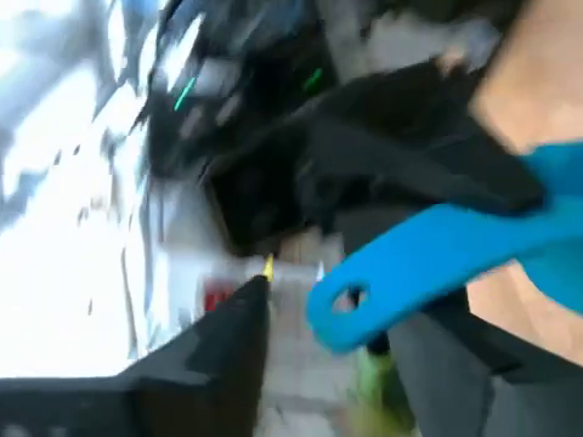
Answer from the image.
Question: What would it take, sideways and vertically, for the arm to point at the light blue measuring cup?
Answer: right 0.027 meters; up 0.017 meters

